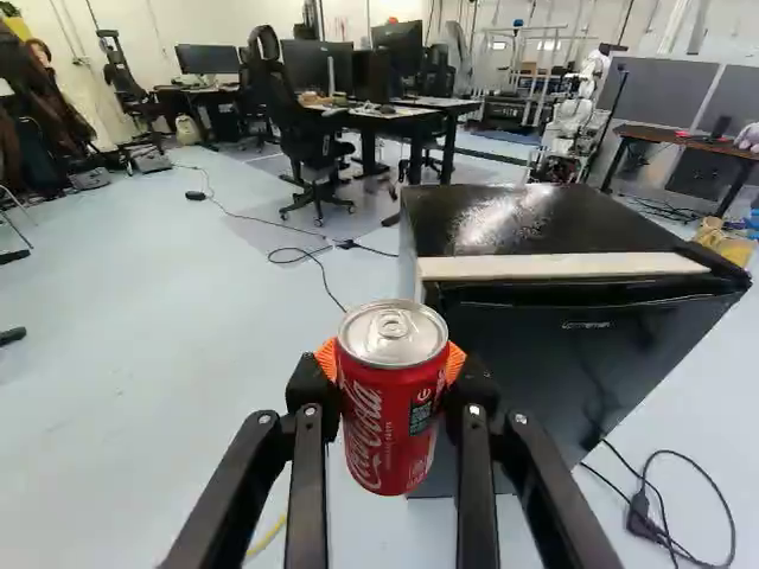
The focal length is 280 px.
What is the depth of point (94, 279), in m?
1.710
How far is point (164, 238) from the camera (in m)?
2.101
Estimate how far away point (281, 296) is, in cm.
159.1
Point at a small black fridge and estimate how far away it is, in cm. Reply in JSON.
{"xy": [578, 299], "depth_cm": 40.1}
